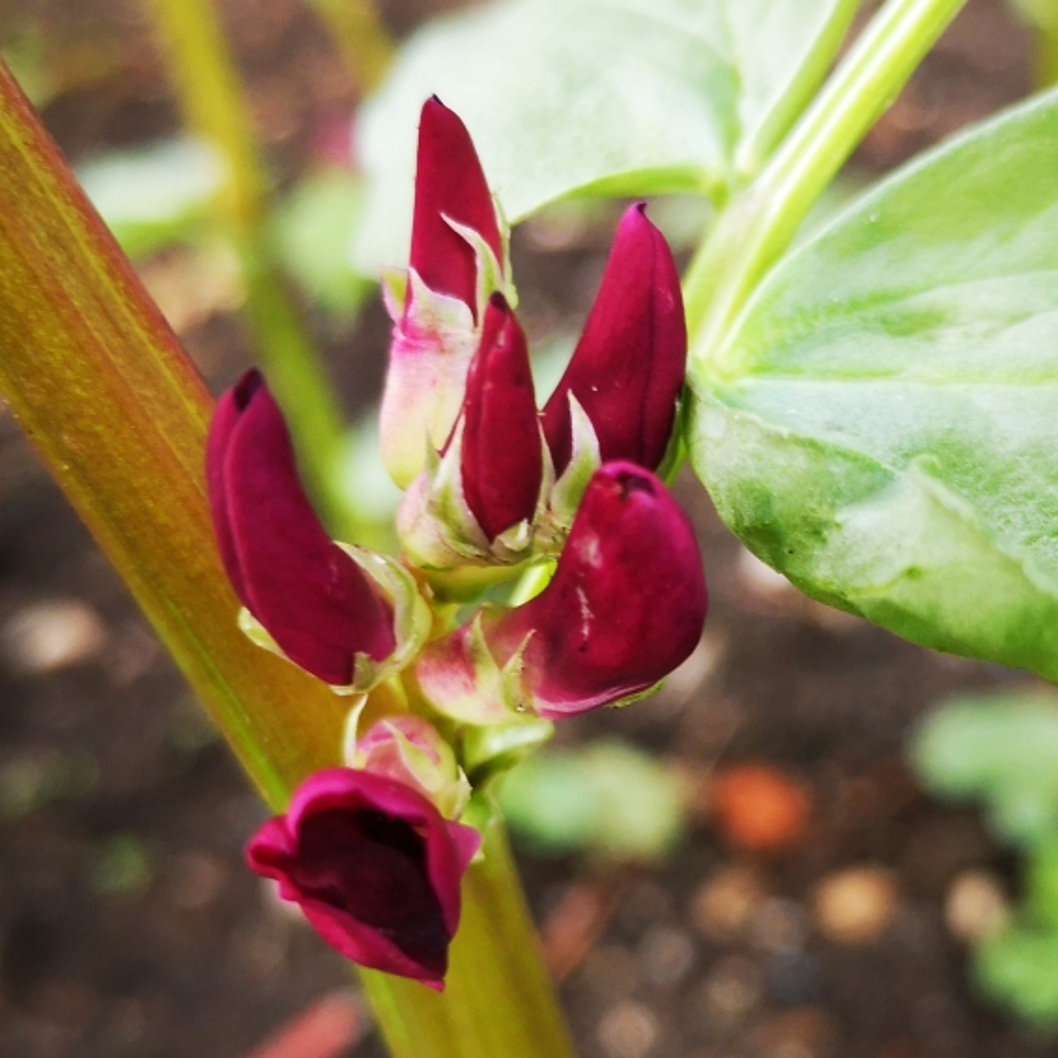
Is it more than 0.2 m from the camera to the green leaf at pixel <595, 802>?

Yes

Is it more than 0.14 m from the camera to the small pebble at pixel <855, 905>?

Yes

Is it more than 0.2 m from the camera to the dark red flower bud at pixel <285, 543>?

No

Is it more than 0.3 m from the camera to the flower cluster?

No

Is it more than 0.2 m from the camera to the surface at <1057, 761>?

Yes

